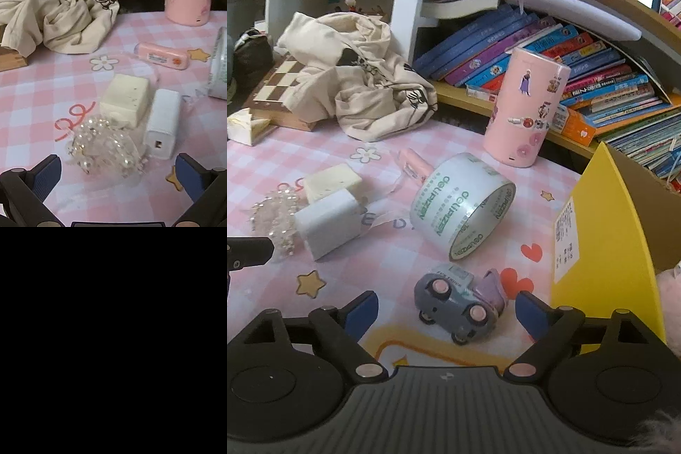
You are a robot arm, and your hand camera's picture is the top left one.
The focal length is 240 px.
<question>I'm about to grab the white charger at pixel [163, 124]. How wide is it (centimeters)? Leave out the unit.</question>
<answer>3</answer>
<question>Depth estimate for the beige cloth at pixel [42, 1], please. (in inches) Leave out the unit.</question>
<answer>12</answer>
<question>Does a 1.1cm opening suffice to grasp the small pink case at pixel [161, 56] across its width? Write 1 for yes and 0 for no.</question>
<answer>0</answer>
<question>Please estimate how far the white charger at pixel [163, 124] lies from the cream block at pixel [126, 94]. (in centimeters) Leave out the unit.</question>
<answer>6</answer>
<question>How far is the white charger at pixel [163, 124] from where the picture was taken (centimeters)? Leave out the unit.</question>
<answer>20</answer>
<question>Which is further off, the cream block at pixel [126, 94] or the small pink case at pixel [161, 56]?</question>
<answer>small pink case</answer>
